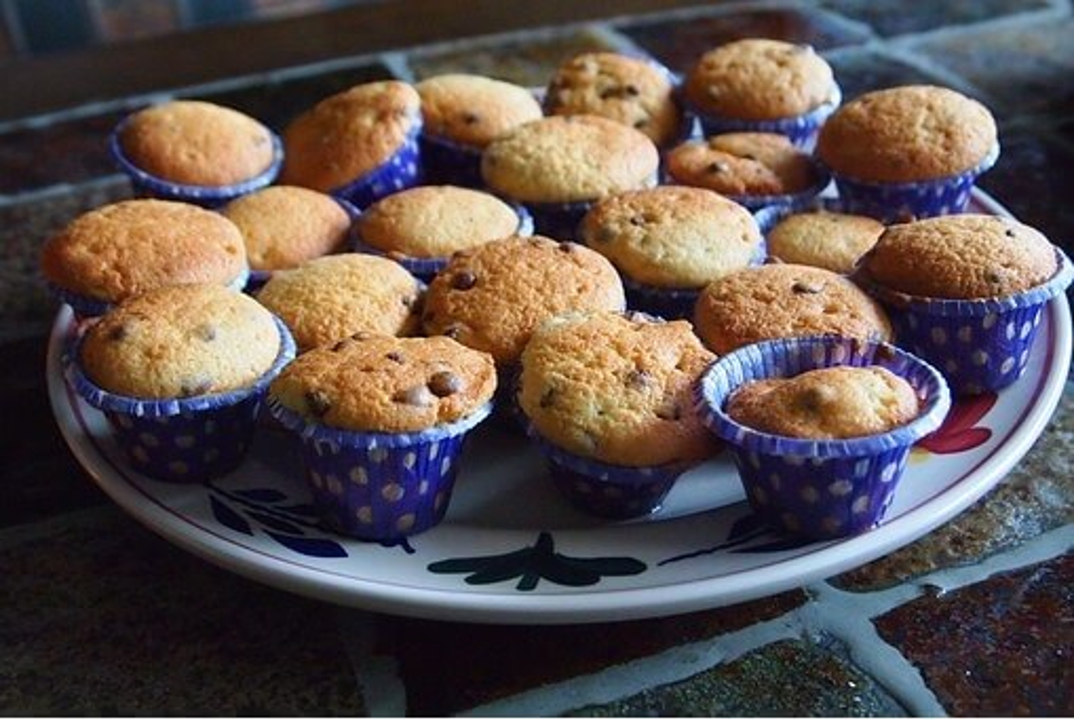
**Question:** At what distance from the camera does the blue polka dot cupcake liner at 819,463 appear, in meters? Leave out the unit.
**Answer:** 0.568

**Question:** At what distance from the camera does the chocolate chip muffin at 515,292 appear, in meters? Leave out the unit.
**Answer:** 0.648

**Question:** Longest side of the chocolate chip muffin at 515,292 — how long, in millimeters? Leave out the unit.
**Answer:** 62

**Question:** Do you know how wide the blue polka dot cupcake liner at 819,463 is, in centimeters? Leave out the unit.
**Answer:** 5.9

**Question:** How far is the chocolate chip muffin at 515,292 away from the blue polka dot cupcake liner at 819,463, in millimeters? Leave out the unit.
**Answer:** 127

